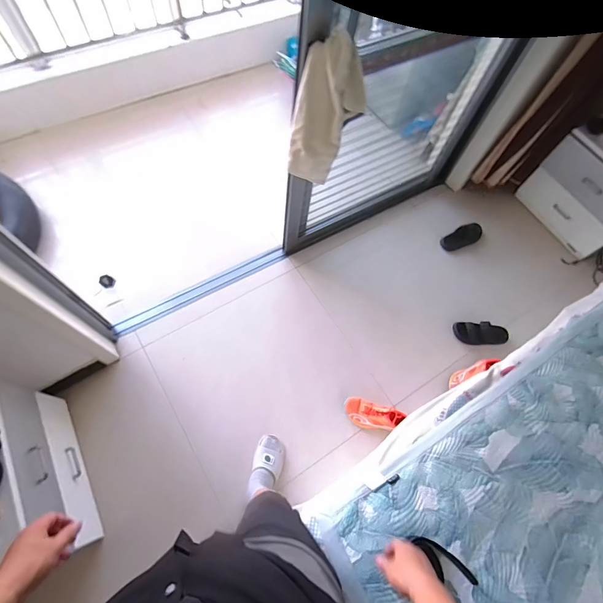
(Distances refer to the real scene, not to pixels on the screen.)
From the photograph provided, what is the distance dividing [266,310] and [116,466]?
849mm

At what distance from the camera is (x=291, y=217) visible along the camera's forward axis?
1531 millimetres

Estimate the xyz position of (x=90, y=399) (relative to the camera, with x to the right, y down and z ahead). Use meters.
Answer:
(-0.861, 0.400, 1.442)

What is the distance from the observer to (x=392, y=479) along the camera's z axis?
3.295 ft

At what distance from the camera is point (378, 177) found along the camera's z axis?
1766 millimetres

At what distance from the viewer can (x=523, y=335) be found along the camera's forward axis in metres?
1.635

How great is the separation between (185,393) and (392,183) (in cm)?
143.4

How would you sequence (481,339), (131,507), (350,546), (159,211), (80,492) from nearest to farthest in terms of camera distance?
(350,546)
(80,492)
(131,507)
(481,339)
(159,211)

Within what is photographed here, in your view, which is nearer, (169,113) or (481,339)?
(481,339)

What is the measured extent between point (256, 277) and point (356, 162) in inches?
27.74

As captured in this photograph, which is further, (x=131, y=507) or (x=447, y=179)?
(x=447, y=179)

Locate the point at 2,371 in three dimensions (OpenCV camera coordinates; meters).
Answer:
(-1.001, 0.236, 1.183)

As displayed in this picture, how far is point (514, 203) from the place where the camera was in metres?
1.974

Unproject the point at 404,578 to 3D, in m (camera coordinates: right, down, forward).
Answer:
(0.177, 0.474, 0.605)

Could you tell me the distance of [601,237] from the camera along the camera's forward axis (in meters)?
1.686

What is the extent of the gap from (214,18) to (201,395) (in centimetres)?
205.6

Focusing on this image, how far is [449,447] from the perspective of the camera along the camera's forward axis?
1.044m

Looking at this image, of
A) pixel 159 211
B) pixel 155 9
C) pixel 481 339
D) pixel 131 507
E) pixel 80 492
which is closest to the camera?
pixel 80 492

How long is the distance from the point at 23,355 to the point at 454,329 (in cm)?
170.6

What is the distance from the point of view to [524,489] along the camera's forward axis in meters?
1.001

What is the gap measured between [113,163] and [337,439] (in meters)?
2.150

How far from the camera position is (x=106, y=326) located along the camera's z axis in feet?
4.911

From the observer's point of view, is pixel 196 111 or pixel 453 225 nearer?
pixel 453 225
